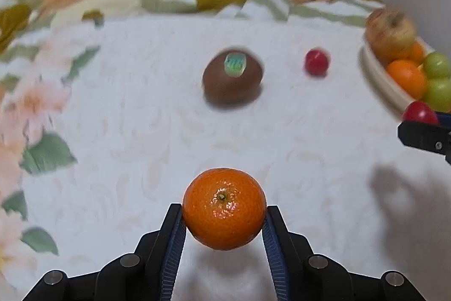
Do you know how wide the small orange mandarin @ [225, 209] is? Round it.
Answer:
0.03 meters
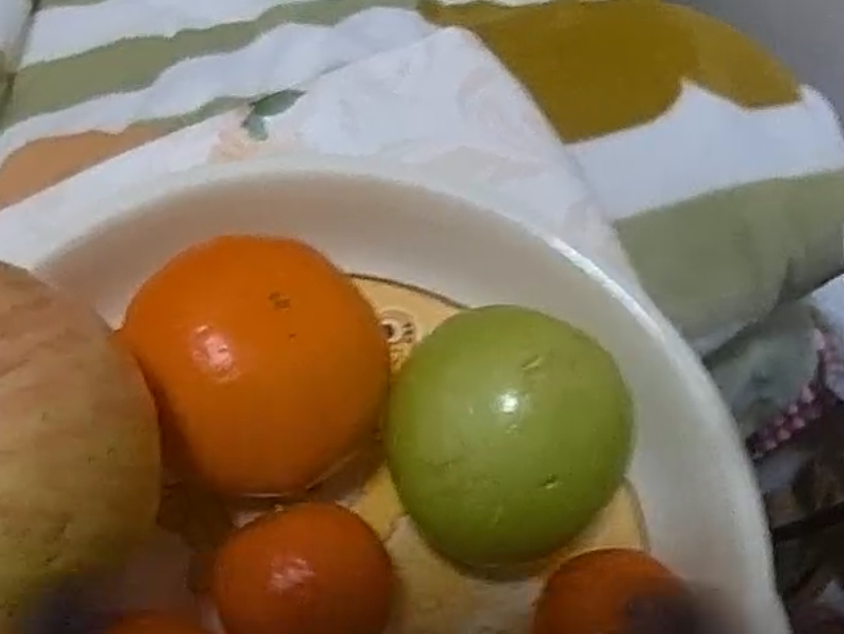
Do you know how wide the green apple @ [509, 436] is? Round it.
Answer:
0.05 meters
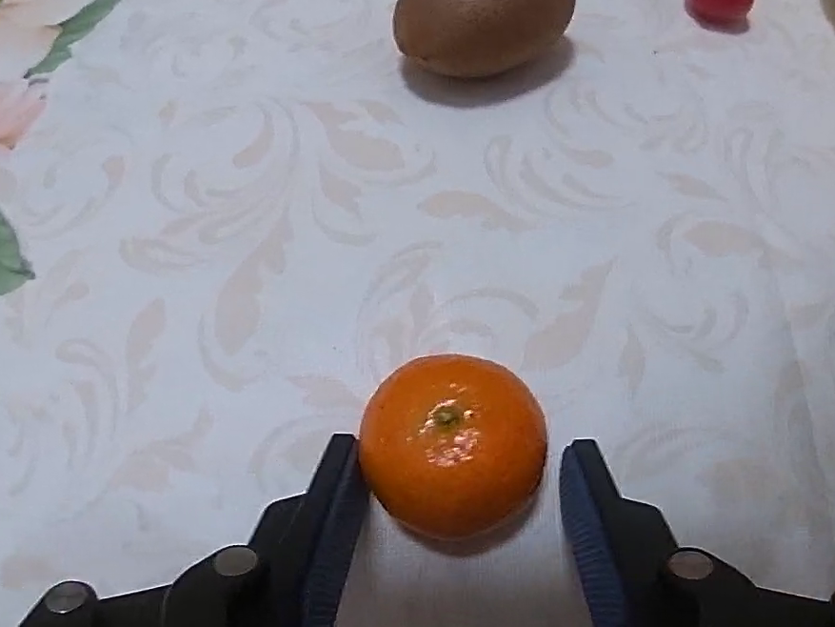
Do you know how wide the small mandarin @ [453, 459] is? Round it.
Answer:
0.04 meters
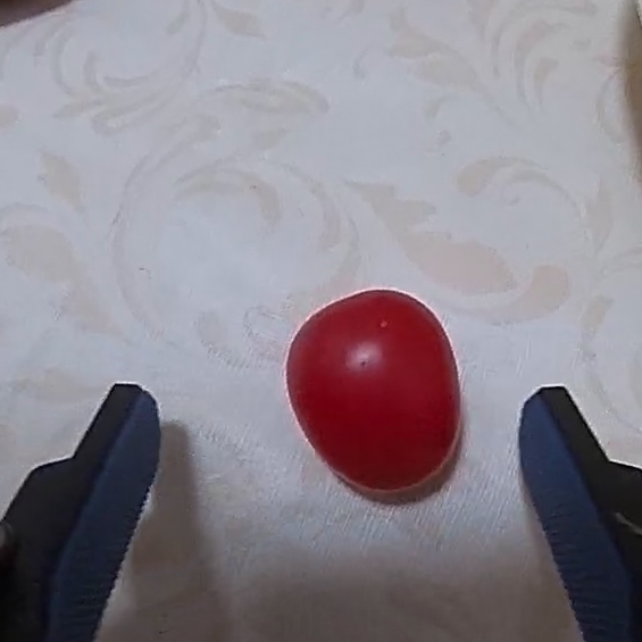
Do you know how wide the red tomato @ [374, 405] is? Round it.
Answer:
0.03 meters
